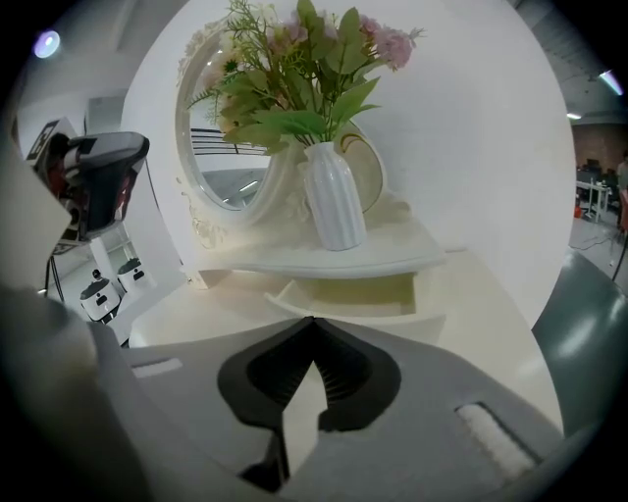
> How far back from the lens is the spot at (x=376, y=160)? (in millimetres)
199 mm.
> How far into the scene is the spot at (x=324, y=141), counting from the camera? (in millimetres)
149 mm.
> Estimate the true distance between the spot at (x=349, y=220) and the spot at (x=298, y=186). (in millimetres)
152 mm.
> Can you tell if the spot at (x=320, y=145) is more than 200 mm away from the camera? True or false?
False.
